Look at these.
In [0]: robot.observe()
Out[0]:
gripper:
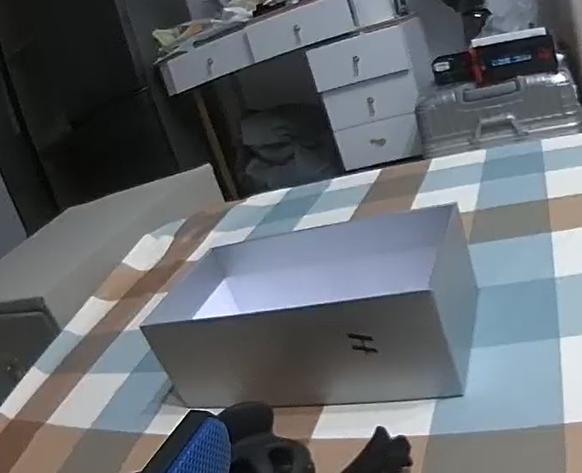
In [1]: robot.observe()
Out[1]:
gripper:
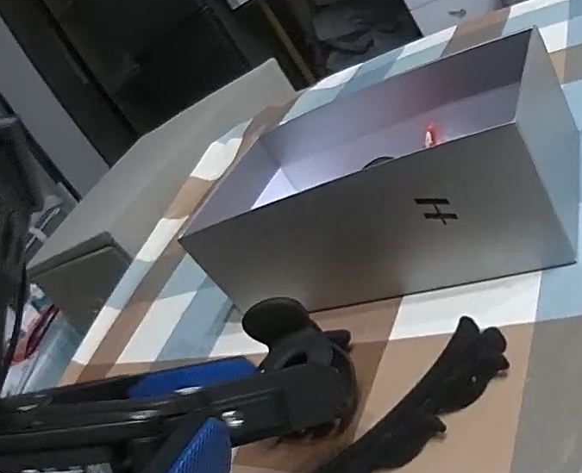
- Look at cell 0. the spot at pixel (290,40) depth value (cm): 175
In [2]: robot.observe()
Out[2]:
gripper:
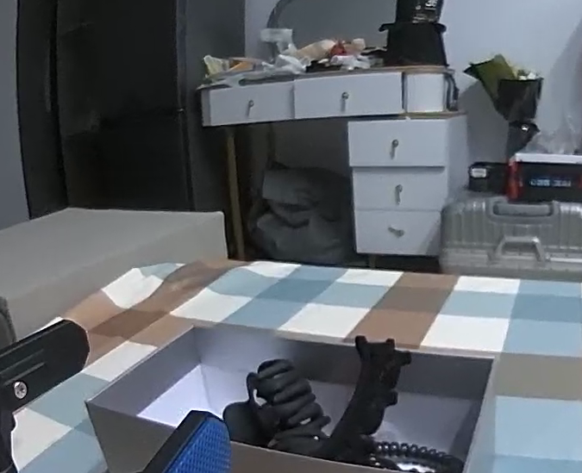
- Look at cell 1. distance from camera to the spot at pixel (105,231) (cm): 54
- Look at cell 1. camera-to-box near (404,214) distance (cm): 20
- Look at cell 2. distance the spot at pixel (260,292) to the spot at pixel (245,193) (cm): 173
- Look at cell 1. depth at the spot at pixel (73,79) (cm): 262
